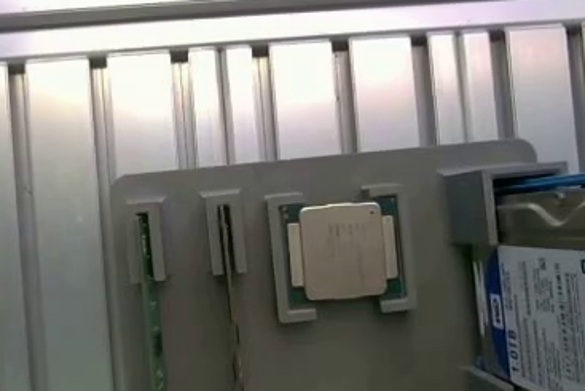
the square silver processor @ (343,248) distance from the blue-labelled hard drive @ (571,350) (cm)	9.9
width of the square silver processor @ (343,248) (cm)	3.7
camera range to the square silver processor @ (343,248) (cm)	28.6
